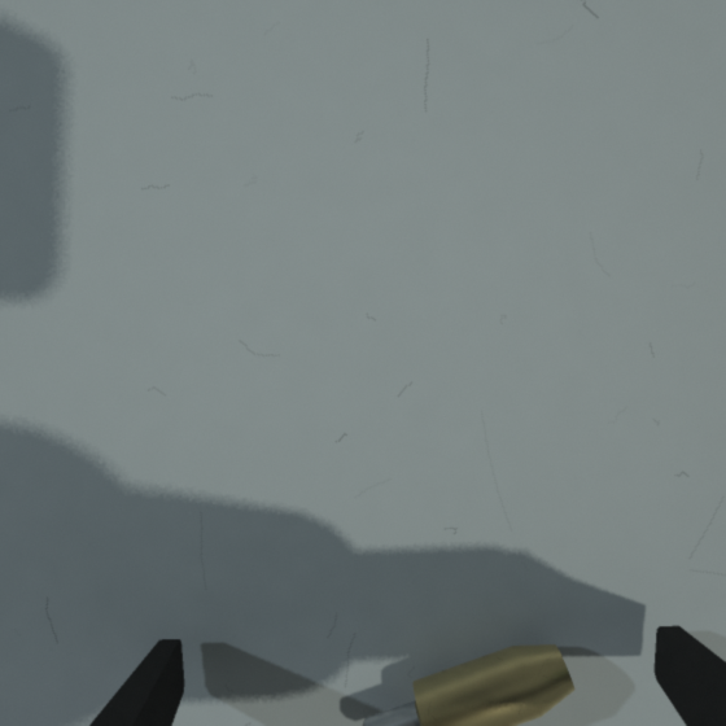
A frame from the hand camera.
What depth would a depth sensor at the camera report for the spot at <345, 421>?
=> 0.098 m.
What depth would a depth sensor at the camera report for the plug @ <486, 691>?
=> 0.097 m.
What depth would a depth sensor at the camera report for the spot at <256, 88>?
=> 0.089 m.
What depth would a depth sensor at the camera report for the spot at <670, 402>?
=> 0.100 m.
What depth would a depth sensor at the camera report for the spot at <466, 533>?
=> 0.103 m.
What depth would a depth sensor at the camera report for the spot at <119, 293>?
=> 0.094 m.
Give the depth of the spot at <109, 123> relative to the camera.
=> 0.089 m.
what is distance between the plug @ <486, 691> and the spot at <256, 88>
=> 0.103 m.
